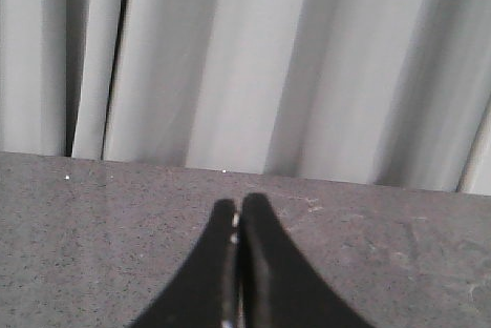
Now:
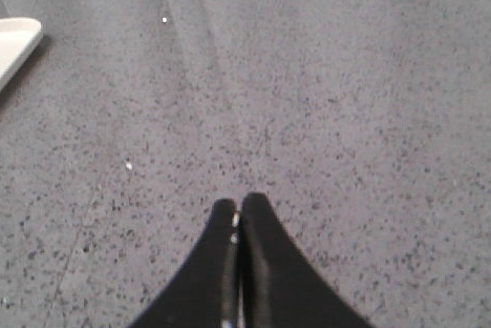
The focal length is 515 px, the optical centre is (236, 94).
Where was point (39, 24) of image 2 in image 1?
out of view
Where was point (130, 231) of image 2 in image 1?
out of view
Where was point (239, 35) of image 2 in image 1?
[113, 292]
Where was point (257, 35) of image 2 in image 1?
[127, 296]
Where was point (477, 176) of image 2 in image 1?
out of view
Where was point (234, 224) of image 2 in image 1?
on the gripper
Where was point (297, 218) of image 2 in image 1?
out of view
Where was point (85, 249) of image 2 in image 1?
out of view
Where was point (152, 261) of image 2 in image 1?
out of view
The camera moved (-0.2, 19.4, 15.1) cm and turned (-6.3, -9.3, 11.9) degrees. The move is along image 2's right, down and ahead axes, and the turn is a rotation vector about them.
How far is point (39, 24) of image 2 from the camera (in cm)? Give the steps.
In image 1: out of view, so can't triangulate
Depth: about 41.4 cm
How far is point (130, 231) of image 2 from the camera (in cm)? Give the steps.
In image 1: out of view, so can't triangulate
Depth: about 22.1 cm
